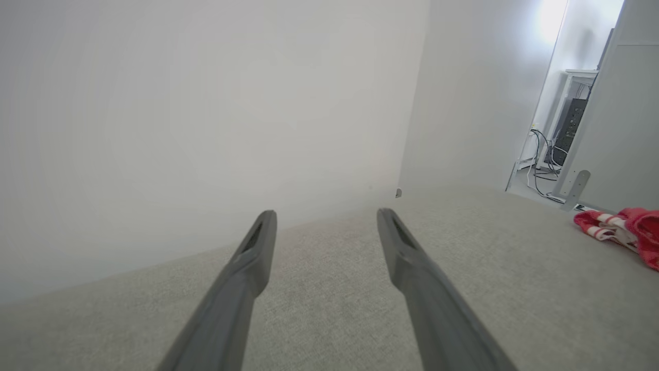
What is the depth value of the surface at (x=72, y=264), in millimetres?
325 millimetres
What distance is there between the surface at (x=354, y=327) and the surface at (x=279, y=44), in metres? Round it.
0.39 metres
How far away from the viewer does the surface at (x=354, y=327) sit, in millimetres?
186 millimetres
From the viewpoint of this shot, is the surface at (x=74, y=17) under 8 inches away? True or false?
False
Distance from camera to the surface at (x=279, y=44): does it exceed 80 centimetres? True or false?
False
